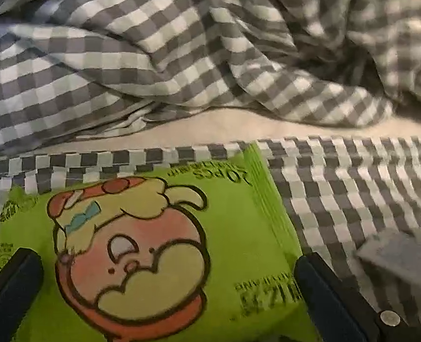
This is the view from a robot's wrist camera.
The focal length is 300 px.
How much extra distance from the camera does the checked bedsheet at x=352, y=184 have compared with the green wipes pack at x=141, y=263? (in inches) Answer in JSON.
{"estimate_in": 3.2}
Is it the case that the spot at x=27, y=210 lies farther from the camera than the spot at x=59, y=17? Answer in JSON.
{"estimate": false}
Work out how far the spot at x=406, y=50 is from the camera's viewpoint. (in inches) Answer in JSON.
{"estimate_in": 6.5}
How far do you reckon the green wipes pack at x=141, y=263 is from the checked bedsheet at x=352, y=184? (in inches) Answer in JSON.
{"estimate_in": 5.5}
